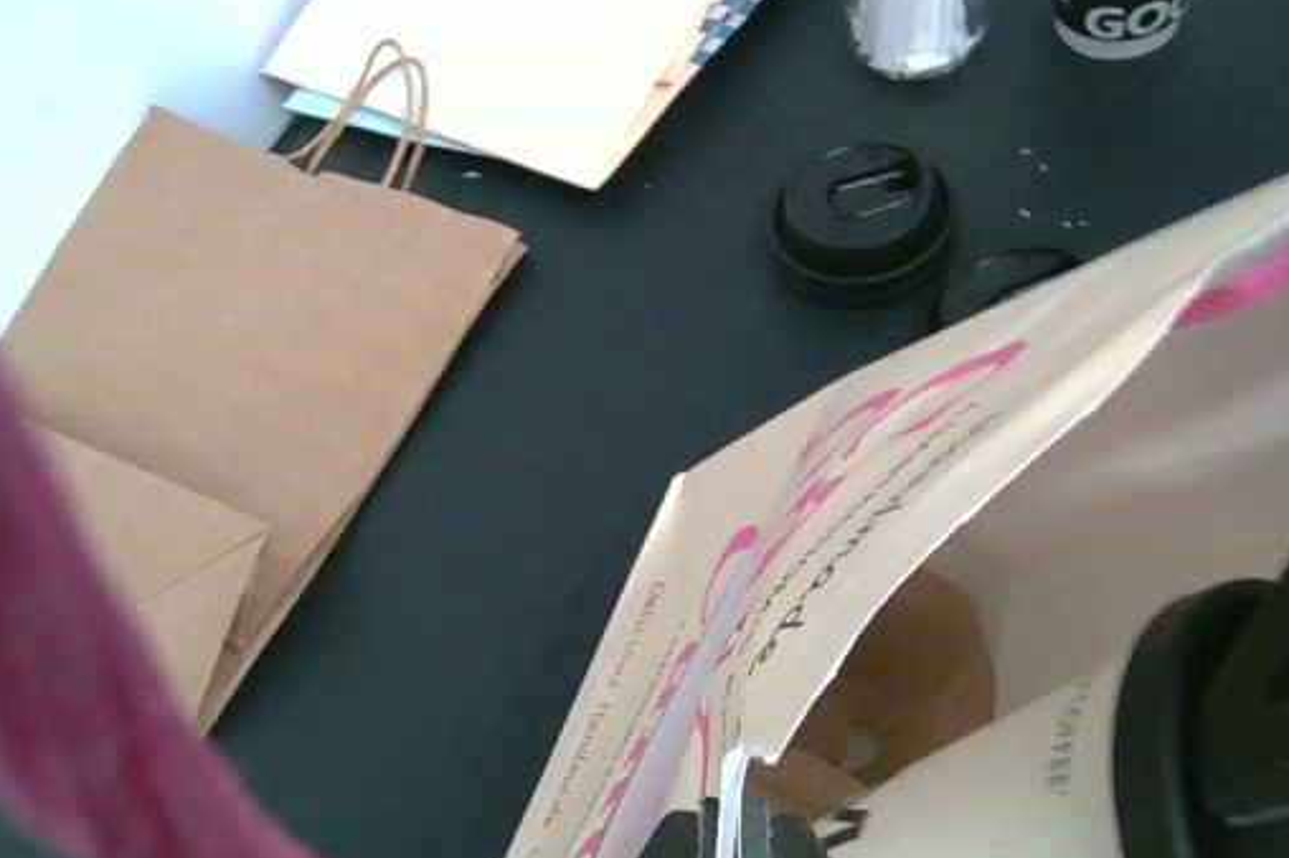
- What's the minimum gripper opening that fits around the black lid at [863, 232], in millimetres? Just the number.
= 82
